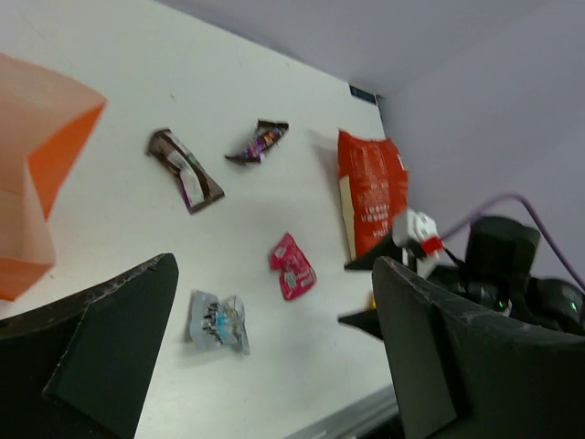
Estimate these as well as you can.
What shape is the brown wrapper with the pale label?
It is a long, narrow rectangle.
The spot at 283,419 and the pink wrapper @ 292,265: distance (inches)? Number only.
9.2
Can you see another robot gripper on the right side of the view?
Yes, there appears to be a dark gripper on the right.
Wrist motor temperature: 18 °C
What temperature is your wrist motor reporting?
18 °C
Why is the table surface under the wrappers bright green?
It isn't green; it's white.
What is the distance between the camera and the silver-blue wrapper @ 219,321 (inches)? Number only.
19.4
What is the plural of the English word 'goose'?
Geese
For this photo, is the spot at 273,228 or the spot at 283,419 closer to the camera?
spot at 283,419
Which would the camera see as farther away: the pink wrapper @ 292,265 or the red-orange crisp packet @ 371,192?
red-orange crisp packet
